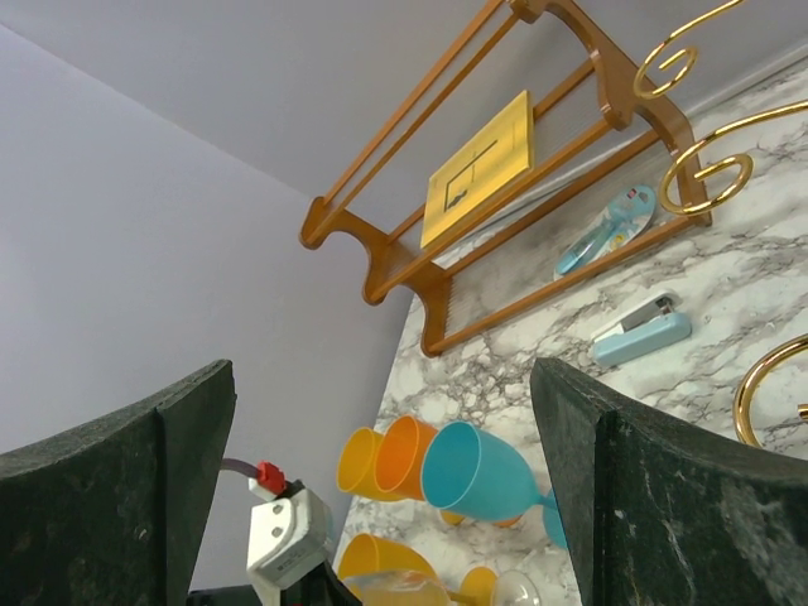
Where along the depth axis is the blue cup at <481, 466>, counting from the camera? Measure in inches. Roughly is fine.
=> 16
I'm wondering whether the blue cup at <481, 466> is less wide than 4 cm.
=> No
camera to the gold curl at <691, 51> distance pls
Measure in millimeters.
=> 563
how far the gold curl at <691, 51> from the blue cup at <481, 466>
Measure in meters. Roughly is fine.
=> 0.52
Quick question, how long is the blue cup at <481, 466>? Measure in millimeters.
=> 110
